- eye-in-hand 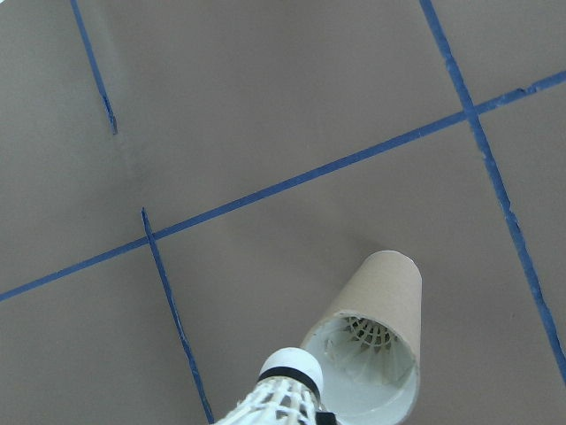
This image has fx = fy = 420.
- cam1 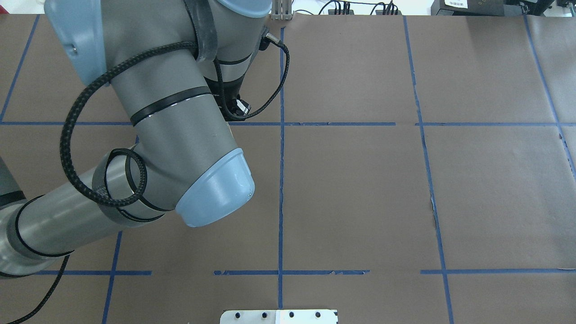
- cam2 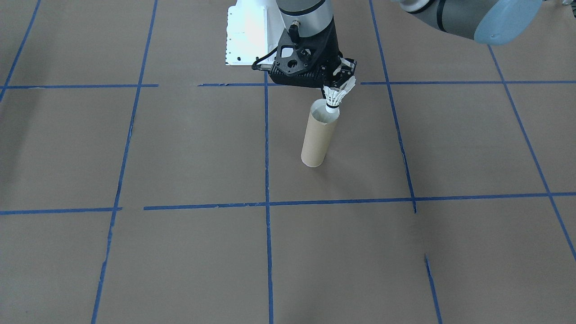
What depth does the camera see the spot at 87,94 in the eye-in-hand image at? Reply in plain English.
The camera depth at the spot at 87,94 in the eye-in-hand image is 48.8 centimeters.

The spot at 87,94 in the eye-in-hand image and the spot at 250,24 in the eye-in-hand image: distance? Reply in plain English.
The distance from the spot at 87,94 in the eye-in-hand image to the spot at 250,24 in the eye-in-hand image is 21.3 centimeters.

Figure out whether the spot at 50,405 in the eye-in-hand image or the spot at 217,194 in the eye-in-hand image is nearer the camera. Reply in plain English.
When the spot at 217,194 in the eye-in-hand image and the spot at 50,405 in the eye-in-hand image are compared by distance to the camera, the closer is the spot at 217,194 in the eye-in-hand image.

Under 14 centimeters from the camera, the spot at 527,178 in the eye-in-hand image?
No.

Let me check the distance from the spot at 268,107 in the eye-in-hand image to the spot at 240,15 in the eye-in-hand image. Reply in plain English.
Straight-line distance, the spot at 268,107 in the eye-in-hand image to the spot at 240,15 in the eye-in-hand image: 9.9 centimeters.

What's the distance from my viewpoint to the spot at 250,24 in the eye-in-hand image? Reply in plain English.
The range from the camera to the spot at 250,24 in the eye-in-hand image is 42.3 centimeters.

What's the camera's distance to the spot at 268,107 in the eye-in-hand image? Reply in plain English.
Measured from the camera, the spot at 268,107 in the eye-in-hand image is 42.5 centimeters away.

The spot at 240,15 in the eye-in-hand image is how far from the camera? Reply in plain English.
The camera depth at the spot at 240,15 in the eye-in-hand image is 42.6 centimeters.

